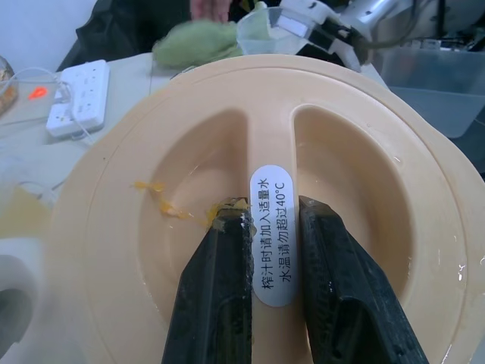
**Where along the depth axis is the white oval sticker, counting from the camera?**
The image puts the white oval sticker at a depth of 8.7 cm.

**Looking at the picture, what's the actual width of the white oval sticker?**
The real-world width of the white oval sticker is close to 1.2 cm.

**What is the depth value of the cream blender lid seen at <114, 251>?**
Measured from the camera, the cream blender lid seen at <114, 251> is 9.5 cm away.

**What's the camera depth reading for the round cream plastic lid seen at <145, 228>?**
The camera sees the round cream plastic lid seen at <145, 228> at a depth of 10.0 cm.

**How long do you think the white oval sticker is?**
The longest visible dimension of the white oval sticker is 4.2 cm.

